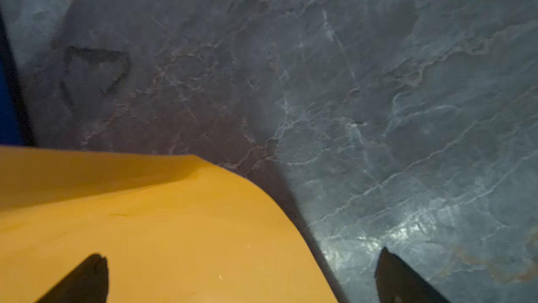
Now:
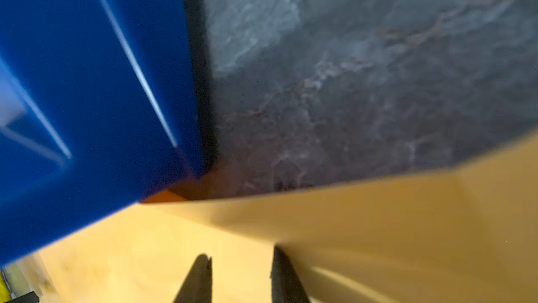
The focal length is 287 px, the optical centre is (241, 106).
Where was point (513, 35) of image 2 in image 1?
[132, 114]
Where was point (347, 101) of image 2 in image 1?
[98, 147]
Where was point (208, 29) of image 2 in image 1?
[34, 126]
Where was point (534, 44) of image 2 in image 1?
[137, 116]
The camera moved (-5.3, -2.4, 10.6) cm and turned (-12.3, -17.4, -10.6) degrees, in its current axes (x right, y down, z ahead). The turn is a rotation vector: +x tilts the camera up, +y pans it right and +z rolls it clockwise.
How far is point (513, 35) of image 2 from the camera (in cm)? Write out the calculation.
Same point in image 1: (132, 114)
Lens distortion: small
Corrected for the turn = (132, 114) rotated by (12.3, 17.4, 10.6) degrees = (228, 41)
Shift in x = 228 - 513 = -285 px
Pixels from centre = 228 - 241 = -13 px
Depth = (focal length × move right - pixels from centre × move ahead) / shift = (287 × (-5.3) - (-13) × 10.6) / (-285) = (-1521.1 - (-137.8)) / (-285) = -1383.3 / (-285) = 4.9 cm
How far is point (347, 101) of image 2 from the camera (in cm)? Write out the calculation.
Same point in image 1: (98, 147)
Lens distortion: small
Corrected for the turn = (98, 147) rotated by (12.3, 17.4, 10.6) degrees = (196, 67)
Shift in x = 196 - 347 = -151 px
Pixels from centre = 196 - 241 = -45 px
Depth = (focal length × move right - pixels from centre × move ahead) / shift = (287 × (-5.3) - (-45) × 10.6) / (-151) = (-1521.1 - (-477)) / (-151) = -1044.1 / (-151) = 6.9 cm
